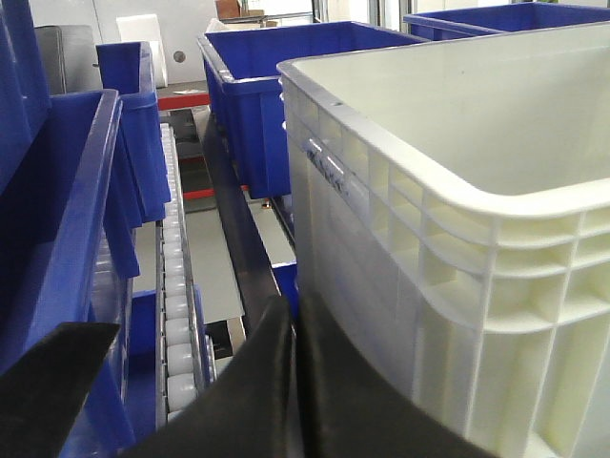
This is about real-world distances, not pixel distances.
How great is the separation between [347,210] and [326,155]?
3.8 centimetres

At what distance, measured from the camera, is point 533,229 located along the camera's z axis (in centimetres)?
15.6

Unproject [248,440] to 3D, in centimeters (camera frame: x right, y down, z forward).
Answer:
(-0.6, 3.0, 6.2)

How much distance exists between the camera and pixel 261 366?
0.273 ft

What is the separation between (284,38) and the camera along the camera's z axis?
1.030 m

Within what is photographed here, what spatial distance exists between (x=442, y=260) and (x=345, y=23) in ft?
3.079

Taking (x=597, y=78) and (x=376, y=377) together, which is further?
(x=597, y=78)

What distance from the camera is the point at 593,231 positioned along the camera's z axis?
15.9 cm

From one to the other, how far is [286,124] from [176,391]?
21.4cm

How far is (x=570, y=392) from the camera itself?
206mm

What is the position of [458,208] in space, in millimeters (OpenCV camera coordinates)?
(57, 0, 163)

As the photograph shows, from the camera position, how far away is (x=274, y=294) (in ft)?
1.440

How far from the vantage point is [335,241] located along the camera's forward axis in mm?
338

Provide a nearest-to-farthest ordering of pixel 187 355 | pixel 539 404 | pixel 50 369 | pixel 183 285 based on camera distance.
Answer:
pixel 50 369 < pixel 539 404 < pixel 187 355 < pixel 183 285

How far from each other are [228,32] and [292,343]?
3.234ft

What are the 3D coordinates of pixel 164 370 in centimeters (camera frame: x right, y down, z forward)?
(-8.7, 11.1, 32.4)

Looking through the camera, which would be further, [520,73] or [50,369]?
[520,73]

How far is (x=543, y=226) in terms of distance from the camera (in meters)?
0.156

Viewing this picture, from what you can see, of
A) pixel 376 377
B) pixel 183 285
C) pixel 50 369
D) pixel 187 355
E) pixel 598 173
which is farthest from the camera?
pixel 598 173

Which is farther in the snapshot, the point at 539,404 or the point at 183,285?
the point at 183,285

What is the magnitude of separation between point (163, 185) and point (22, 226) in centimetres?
16.7

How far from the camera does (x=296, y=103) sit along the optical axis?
340mm

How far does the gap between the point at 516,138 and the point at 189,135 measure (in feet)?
2.451
